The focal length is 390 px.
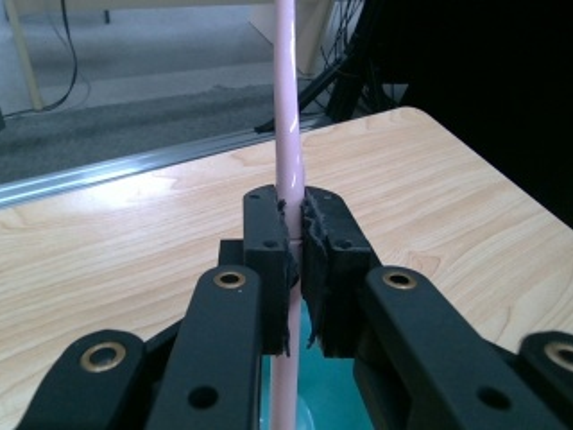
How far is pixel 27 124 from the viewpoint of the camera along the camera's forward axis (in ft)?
4.02

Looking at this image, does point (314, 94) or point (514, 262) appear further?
point (314, 94)

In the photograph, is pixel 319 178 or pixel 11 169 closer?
pixel 319 178

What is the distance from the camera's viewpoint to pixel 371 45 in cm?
141.1

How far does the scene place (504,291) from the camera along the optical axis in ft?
1.15

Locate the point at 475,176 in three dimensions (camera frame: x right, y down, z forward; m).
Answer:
(0.210, -0.043, 0.455)

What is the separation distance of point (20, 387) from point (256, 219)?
0.21 metres

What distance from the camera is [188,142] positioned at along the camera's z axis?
1364mm

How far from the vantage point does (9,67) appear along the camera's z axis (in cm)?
139.4

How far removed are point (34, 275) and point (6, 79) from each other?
1497mm

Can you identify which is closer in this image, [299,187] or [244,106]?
[299,187]

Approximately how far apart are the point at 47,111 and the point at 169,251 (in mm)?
1304

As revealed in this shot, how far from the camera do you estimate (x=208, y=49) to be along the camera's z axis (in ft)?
5.99

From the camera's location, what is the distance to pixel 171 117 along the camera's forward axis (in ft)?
4.68

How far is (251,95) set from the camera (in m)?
1.65

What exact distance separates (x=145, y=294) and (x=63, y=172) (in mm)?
1051

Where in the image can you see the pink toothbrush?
(287, 135)

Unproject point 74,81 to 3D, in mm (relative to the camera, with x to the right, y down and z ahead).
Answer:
(-819, -516, 1426)
